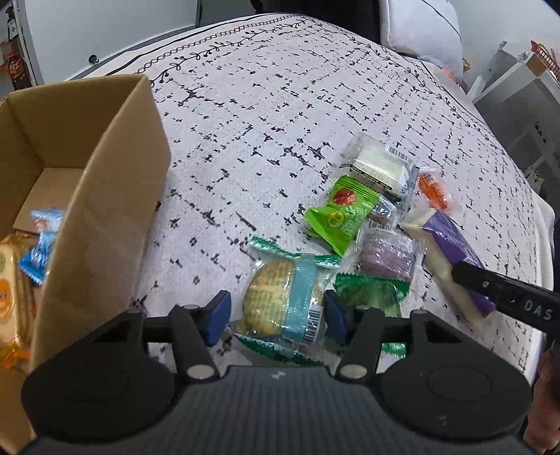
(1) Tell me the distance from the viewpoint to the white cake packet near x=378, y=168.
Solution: approximately 21.3 centimeters
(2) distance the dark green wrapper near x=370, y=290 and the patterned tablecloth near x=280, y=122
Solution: approximately 18.4 centimeters
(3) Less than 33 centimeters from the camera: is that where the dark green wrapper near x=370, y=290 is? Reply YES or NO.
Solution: YES
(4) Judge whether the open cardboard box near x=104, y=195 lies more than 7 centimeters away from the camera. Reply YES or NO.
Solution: YES
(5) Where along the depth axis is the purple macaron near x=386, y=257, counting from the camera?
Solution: approximately 17.7 centimeters
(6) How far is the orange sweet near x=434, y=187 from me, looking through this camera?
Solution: approximately 22.9 centimeters
